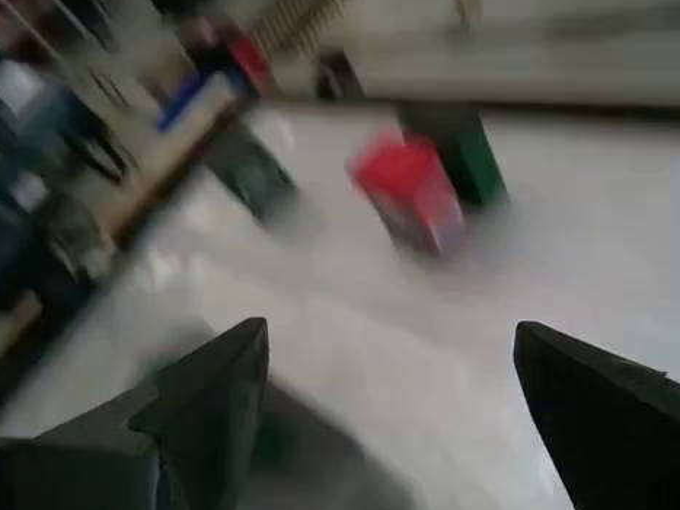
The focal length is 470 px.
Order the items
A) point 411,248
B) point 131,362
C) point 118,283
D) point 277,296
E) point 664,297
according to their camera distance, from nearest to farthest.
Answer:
1. point 664,297
2. point 411,248
3. point 277,296
4. point 131,362
5. point 118,283

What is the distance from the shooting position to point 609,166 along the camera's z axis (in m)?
0.347

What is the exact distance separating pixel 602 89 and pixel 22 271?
25.53 inches

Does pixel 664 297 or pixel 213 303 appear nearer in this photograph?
pixel 664 297

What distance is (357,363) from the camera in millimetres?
358

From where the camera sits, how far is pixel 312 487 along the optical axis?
1.028ft

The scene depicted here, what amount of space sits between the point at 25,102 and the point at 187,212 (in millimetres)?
307

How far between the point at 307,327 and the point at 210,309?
0.449ft

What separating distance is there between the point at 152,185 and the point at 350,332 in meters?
0.474

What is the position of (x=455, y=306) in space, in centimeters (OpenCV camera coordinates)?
(8.4, 3.8, 34.4)

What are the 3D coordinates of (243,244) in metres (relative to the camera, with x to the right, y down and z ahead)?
(-0.108, -0.012, 0.535)

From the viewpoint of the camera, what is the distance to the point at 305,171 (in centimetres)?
56.2

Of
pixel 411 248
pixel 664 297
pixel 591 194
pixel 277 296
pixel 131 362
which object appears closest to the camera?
pixel 664 297

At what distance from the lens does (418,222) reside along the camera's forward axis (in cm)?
34.2

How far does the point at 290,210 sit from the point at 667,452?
1.581 feet

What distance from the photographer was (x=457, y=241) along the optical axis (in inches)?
14.91

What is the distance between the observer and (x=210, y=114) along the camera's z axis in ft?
2.495

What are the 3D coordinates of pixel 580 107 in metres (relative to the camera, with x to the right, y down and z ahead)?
(0.198, -0.122, 0.387)

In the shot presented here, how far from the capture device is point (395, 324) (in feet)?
1.185

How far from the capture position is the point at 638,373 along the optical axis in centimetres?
7.5

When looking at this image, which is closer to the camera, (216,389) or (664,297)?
(216,389)

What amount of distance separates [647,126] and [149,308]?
1.713 ft

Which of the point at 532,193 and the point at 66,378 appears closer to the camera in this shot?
the point at 532,193
